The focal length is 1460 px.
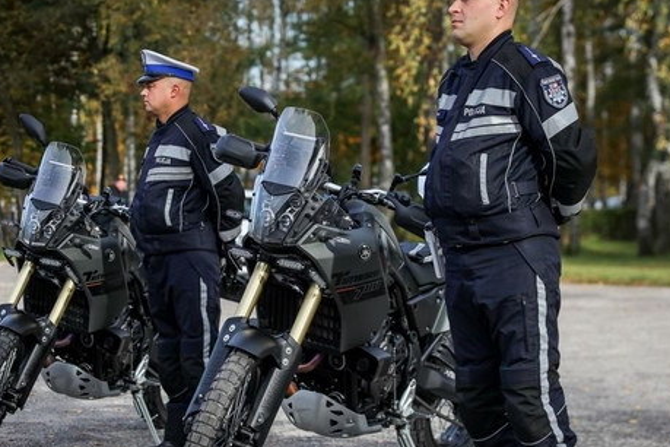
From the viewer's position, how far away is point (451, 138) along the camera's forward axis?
556cm

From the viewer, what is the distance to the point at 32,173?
24.9ft

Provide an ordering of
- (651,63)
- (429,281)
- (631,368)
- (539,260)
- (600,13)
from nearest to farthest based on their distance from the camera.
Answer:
1. (539,260)
2. (429,281)
3. (631,368)
4. (651,63)
5. (600,13)

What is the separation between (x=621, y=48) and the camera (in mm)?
37656

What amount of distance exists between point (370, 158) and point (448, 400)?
41.6 m

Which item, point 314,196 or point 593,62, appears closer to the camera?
point 314,196

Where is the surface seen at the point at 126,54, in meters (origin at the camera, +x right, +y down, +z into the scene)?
(-5.21, -4.20, 36.37)

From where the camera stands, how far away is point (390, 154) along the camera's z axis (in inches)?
1375

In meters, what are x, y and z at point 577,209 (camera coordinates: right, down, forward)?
(0.93, -0.05, 5.61)

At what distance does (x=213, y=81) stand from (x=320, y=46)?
45.1ft

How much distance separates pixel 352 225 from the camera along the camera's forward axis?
245 inches

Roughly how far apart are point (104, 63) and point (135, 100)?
46.8 inches

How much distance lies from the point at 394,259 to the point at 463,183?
1.04 metres

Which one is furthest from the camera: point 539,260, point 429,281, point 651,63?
point 651,63

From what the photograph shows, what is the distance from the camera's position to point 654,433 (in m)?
8.73

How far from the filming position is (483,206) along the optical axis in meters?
5.44

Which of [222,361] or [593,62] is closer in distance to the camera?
[222,361]

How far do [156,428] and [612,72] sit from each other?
3675 centimetres

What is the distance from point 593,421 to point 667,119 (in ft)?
66.7

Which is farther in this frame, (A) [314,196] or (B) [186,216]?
(B) [186,216]

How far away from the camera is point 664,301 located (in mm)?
19871

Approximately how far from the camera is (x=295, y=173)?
5.93m

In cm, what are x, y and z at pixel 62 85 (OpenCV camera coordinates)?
(-731, -369, 3901)
